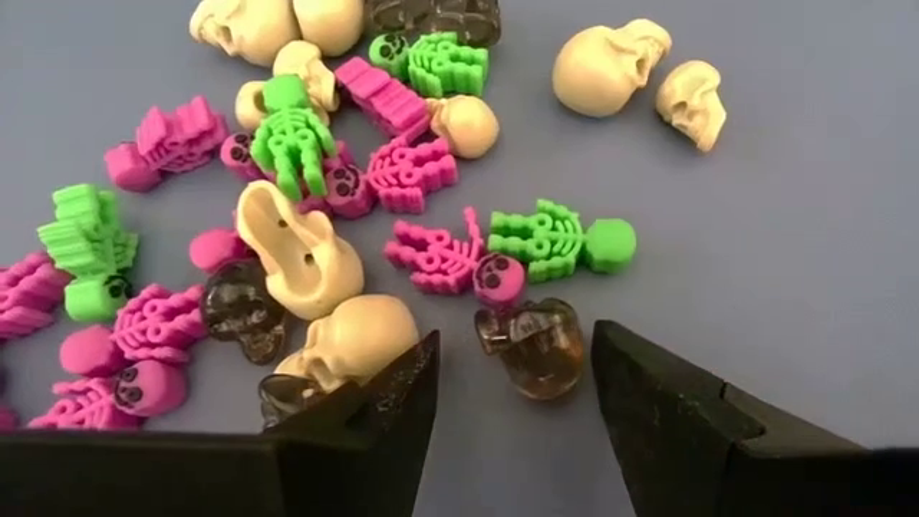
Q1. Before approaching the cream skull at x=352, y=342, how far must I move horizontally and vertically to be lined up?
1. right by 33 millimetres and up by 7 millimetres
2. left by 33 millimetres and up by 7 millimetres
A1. 2

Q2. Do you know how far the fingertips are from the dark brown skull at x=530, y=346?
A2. 12 millimetres

